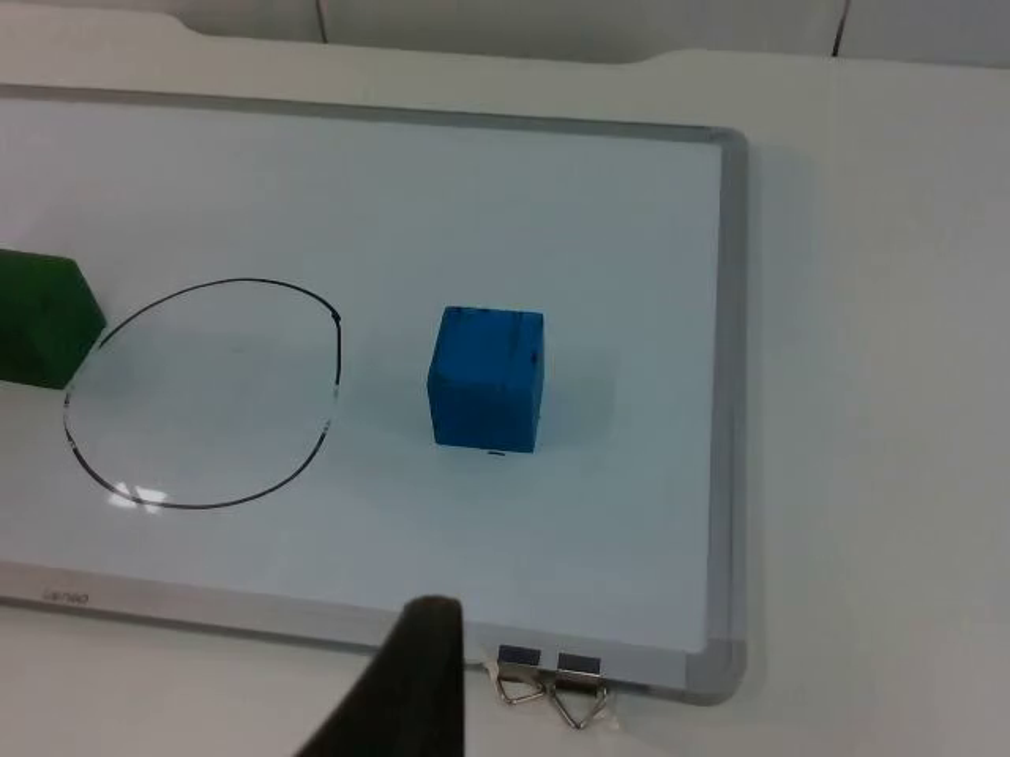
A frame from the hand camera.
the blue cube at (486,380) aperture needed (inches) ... 2.1
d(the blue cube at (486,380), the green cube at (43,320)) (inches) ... 9.1
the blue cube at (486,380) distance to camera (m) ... 0.435
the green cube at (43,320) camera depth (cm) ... 48.9
